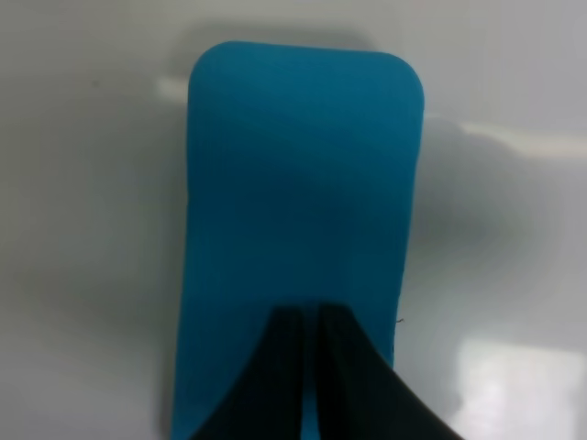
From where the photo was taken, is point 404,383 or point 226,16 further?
point 226,16

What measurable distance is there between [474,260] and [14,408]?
4.56 inches

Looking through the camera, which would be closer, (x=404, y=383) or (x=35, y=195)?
(x=404, y=383)

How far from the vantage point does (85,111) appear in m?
0.13

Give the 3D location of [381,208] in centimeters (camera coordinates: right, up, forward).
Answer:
(1.9, 0.3, 12.5)

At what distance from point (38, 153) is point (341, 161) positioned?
0.234ft

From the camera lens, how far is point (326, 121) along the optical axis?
12.2 cm

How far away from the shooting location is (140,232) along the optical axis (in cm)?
13.4

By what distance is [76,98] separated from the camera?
132mm

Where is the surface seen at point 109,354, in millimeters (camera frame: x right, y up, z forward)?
(-45, -32, 135)

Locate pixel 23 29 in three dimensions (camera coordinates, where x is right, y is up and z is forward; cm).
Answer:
(-6.3, 4.4, 13.1)

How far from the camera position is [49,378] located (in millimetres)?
135

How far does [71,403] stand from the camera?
13.6cm

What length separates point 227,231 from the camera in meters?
0.12

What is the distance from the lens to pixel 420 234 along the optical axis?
133 millimetres

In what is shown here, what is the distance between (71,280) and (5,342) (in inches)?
0.86

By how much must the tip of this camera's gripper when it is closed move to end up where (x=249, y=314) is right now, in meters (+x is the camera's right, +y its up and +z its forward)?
(-0.013, 0.009, 0.006)

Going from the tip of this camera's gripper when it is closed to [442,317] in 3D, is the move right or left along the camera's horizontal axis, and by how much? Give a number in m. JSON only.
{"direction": "right", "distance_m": 0.032}

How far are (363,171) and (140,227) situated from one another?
5.4 centimetres

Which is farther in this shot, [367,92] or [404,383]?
[367,92]

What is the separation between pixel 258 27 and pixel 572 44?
0.07 metres

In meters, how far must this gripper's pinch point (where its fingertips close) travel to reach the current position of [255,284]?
0.02

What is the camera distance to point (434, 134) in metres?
0.13

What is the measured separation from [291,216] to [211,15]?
5.1cm
